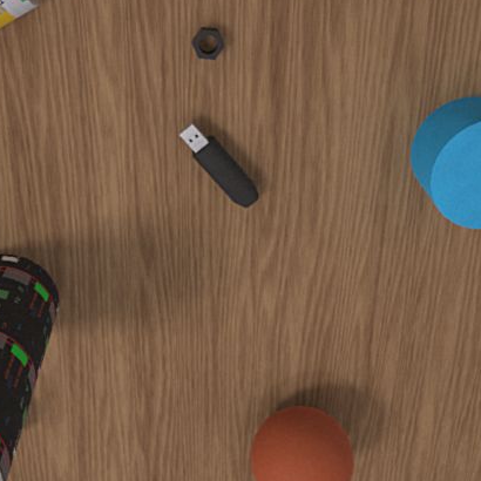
<question>Camera frame question: should the TCP go up or down to point at the ball at (302, 460)?</question>
<answer>down</answer>
<question>How far is the ball at (302, 460) laterally from where the fingertips are?</question>
<answer>1.9 inches to the right</answer>
<question>How far does the camera sit from the ball at (302, 460)?</question>
<answer>~14.6 inches</answer>
<question>Side of the cylinder at (480, 162) with respect to the end effector: left or right?</question>
<answer>right</answer>
<question>Please estimate how far the plug at (221, 166) lies ahead of the gripper tips along its pointing axis.</question>
<answer>~8.7 inches</answer>
<question>How far ahead of the fingertips is the nut at (208, 53), measured along the gripper's pointing direction?</question>
<answer>~9.1 inches</answer>
<question>After a 5 inches push forward along its pointing axis, is the end effector still shy of the surface at (230, 203)? True or false?</question>
<answer>true</answer>
<question>How much reach is still needed along the approach axis to get level with the cylinder at (480, 162)?</question>
<answer>~8.0 inches</answer>
